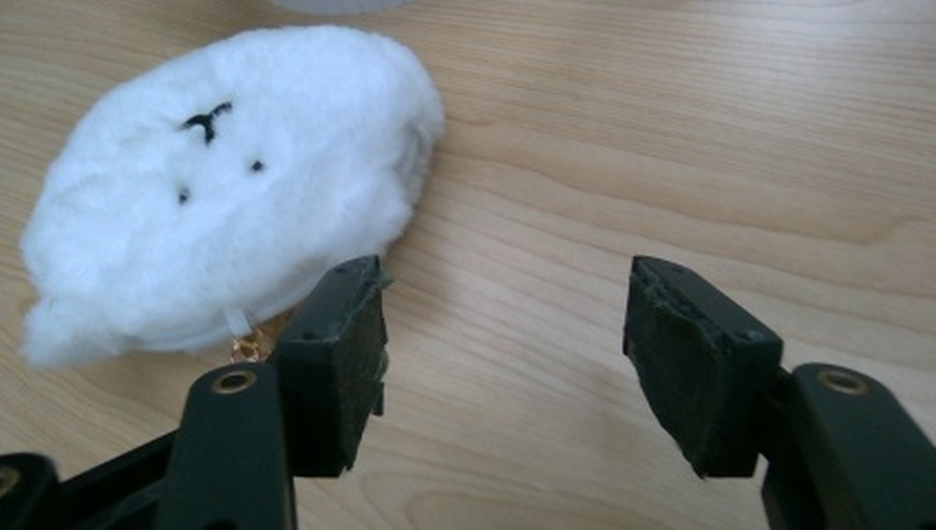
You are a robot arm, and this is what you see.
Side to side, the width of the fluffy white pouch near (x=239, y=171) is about 13.8 centimeters.
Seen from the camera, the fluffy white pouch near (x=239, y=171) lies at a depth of 15.1 centimeters.
